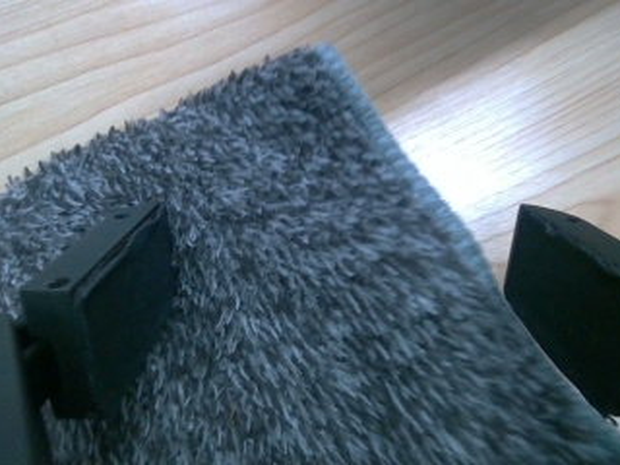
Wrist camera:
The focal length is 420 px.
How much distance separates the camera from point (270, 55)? 13.8 centimetres.
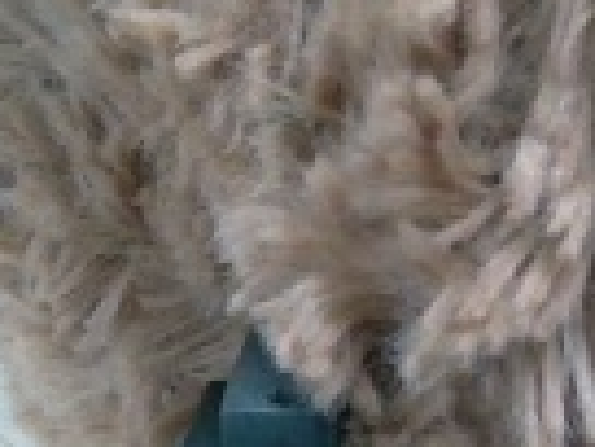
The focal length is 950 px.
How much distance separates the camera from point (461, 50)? 7.0 centimetres.
